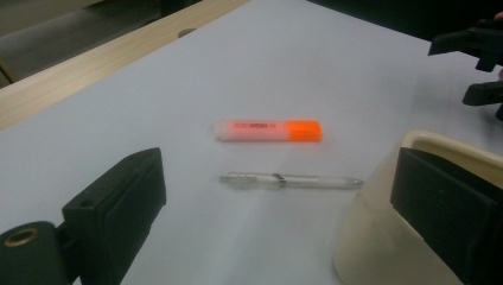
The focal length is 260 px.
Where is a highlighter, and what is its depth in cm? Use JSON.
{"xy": [269, 132], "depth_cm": 28.0}
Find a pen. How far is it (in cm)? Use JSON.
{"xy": [291, 181], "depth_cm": 25.0}
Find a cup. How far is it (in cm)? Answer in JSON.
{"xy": [381, 238], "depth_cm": 14.0}
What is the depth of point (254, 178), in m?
0.248
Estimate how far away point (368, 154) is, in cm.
29.0
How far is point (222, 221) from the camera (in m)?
0.225
